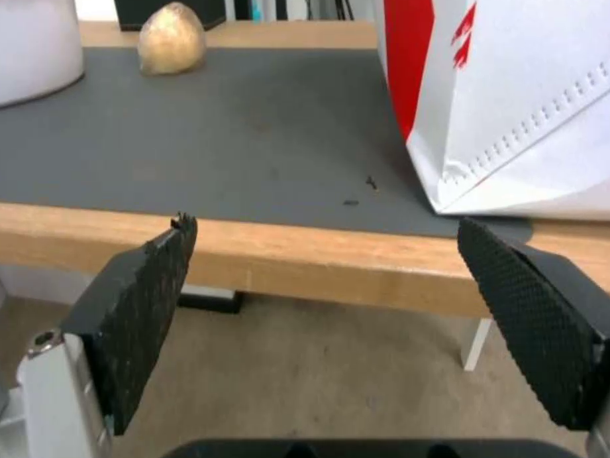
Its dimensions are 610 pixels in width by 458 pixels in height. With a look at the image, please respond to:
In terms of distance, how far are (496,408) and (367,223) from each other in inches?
38.57

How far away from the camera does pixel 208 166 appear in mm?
267

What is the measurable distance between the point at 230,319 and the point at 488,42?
1.124 metres

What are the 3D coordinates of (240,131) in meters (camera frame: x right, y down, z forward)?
(-0.062, -0.070, 0.308)

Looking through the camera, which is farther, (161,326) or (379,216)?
(379,216)

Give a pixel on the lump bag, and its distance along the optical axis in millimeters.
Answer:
(171, 39), 417 millimeters

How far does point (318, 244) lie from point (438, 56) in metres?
0.111

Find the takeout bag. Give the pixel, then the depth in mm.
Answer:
[515, 103], 182 mm

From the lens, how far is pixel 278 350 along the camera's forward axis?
109.1 cm

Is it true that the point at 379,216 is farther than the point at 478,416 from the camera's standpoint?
No

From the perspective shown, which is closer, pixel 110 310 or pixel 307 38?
pixel 110 310

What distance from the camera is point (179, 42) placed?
419 mm

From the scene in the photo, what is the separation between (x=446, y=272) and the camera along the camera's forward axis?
192 mm

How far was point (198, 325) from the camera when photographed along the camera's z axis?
1168mm

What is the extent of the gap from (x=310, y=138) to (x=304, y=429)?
79.7 cm

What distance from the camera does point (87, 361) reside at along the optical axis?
71 mm

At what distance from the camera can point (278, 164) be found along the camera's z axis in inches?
10.40

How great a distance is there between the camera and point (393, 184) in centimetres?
24.2

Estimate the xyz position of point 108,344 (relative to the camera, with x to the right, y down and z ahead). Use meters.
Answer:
(-0.045, 0.020, 0.072)
